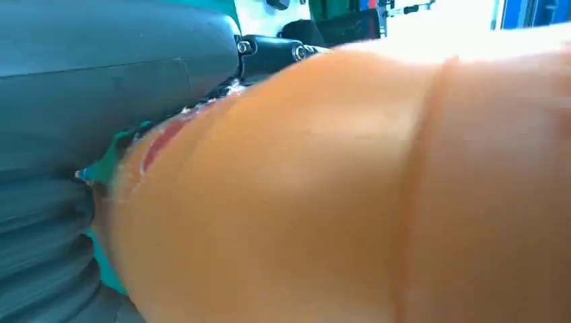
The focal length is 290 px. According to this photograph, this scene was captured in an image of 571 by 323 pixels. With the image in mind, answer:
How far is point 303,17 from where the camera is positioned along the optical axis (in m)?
0.84

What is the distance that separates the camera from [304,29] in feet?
2.65

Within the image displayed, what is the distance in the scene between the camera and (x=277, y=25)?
0.82 metres
